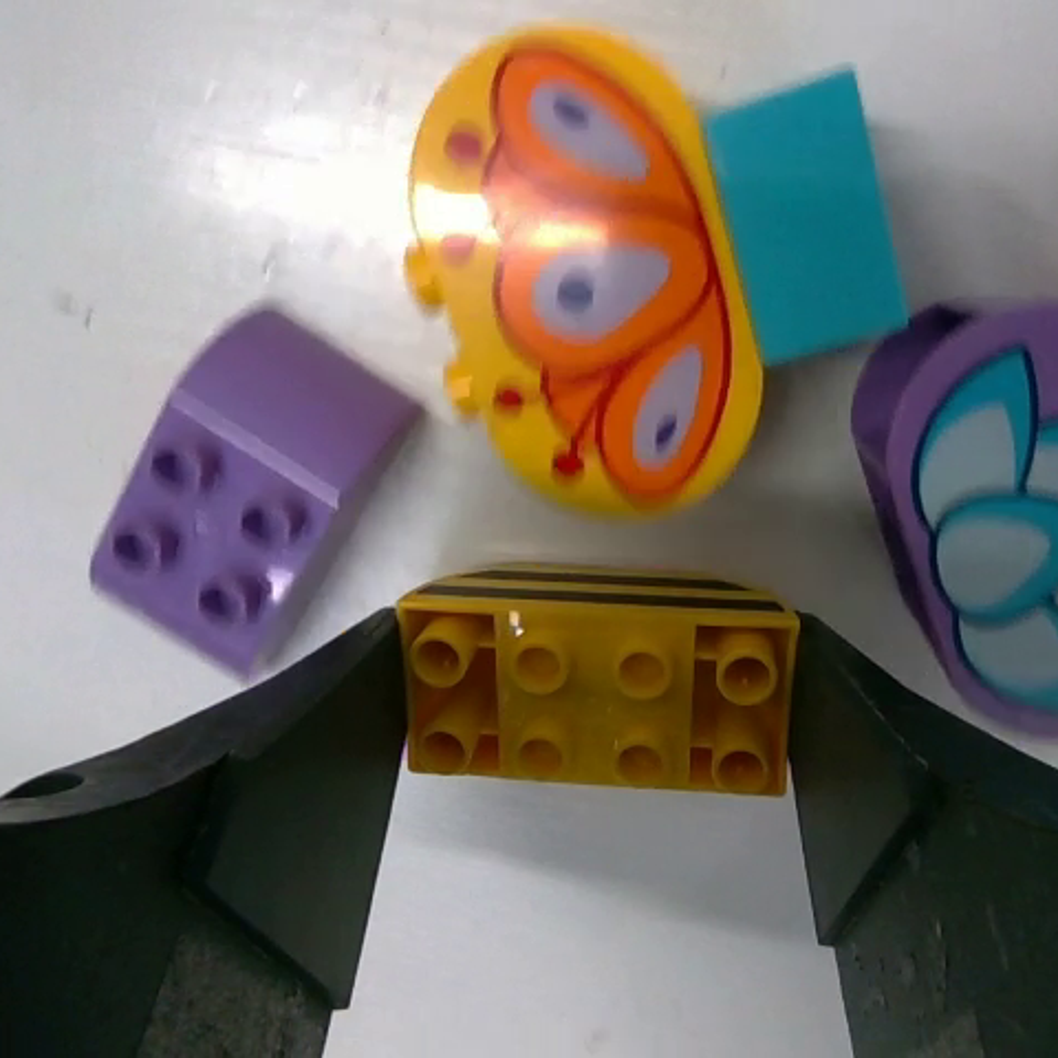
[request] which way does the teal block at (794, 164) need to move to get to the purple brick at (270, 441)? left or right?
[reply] Left.
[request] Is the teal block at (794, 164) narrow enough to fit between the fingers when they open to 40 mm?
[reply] Yes.
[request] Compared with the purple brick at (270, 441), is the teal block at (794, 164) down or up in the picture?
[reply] Up.
